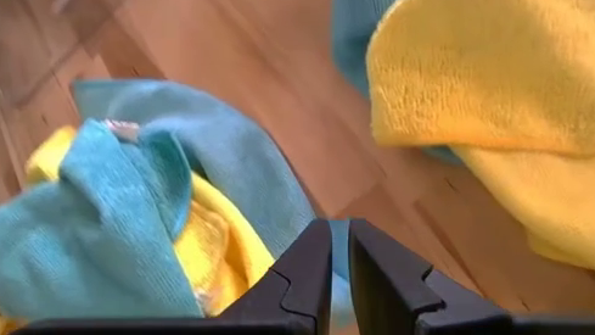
1. How far is the spot at (x=258, y=1) away from the spot at (x=347, y=283), in cm? Use a full sentence.
Measured in 3D, the distance from the spot at (x=258, y=1) to the spot at (x=347, y=283) is 21.2 centimeters.
2. depth of the spot at (x=472, y=139)
Report lengths in cm. Tell me briefly.
The scene depth at the spot at (x=472, y=139) is 17.8 centimeters.
3. whether the spot at (x=361, y=6) is farther from the viewer than the spot at (x=478, y=132)
Yes or no?
yes
4. Estimate the distance that separates the spot at (x=413, y=211) and the spot at (x=316, y=264). Report lengths in cm. Use a full sentence.
A straight line from the spot at (x=413, y=211) to the spot at (x=316, y=264) would be 15.8 centimeters long.
